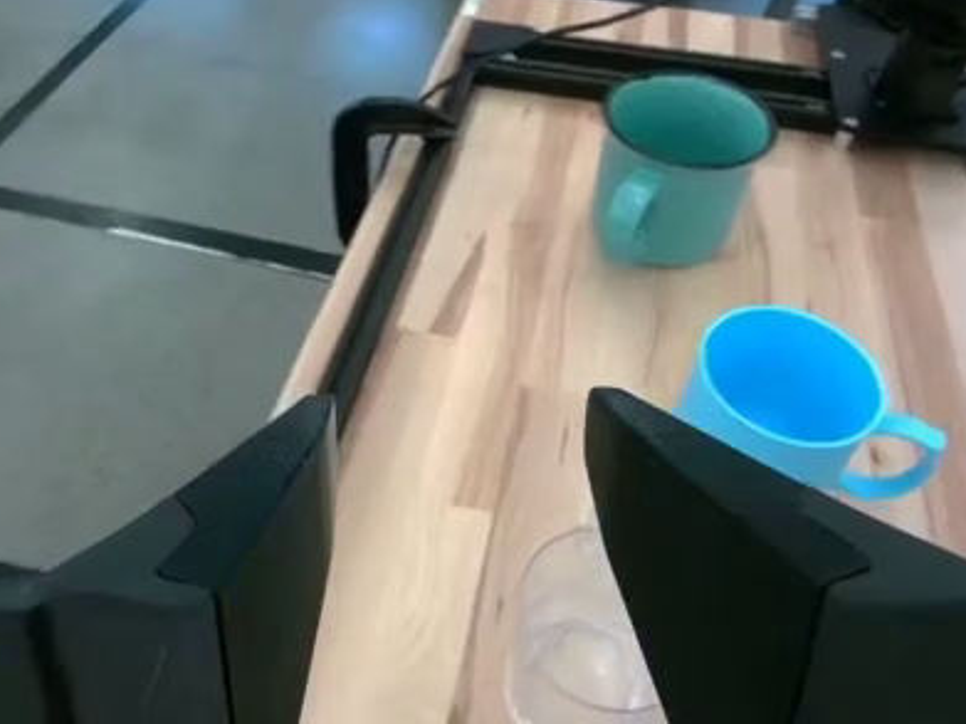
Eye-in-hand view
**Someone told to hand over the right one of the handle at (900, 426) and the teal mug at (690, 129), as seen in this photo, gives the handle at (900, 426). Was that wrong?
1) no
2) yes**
1

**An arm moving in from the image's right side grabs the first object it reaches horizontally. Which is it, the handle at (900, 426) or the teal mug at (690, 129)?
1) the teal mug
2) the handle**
2

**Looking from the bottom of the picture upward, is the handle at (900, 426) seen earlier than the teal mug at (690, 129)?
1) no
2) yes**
2

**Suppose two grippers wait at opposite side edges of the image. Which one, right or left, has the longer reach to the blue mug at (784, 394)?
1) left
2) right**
1

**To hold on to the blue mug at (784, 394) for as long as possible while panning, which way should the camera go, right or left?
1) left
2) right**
2

